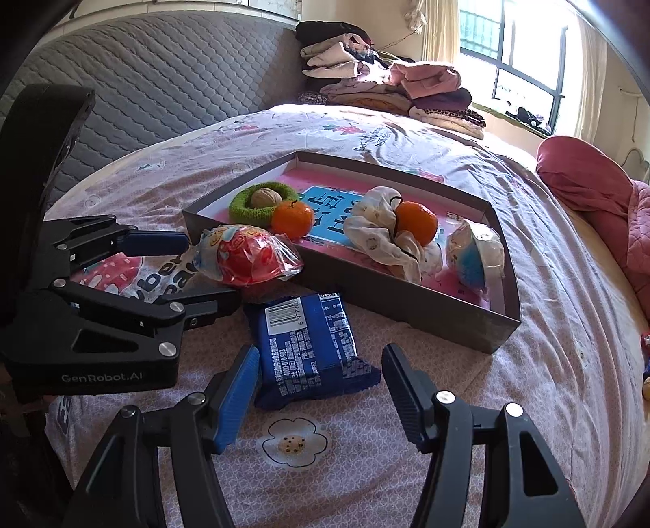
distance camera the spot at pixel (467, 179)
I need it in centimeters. It's about 39.1 centimeters away.
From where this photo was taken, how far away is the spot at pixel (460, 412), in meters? Close to 0.066 meters.
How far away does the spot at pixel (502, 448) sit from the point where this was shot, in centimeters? About 4.9 centimeters from the camera.
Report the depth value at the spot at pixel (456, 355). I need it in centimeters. 14.9 centimeters, roughly.
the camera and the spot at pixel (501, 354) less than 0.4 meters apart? yes
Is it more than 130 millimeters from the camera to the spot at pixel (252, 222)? yes
